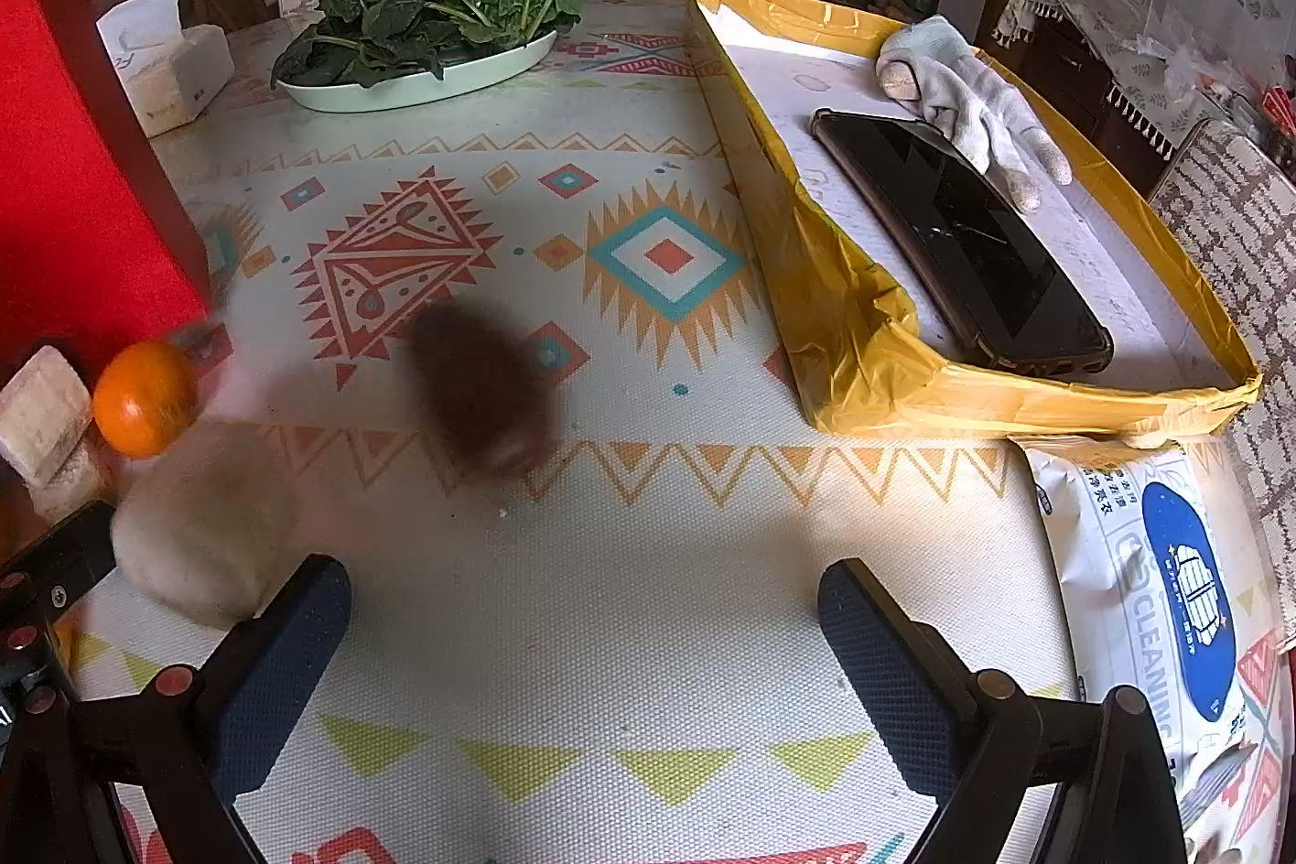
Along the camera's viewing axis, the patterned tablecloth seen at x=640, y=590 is 11 cm out.
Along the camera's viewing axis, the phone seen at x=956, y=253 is 16 cm out.
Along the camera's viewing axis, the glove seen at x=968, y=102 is 21 cm out.
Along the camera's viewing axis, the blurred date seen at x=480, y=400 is 14 cm out.
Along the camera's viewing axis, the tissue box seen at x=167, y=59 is 23 cm out.
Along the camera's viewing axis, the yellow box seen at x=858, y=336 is 11 cm out.
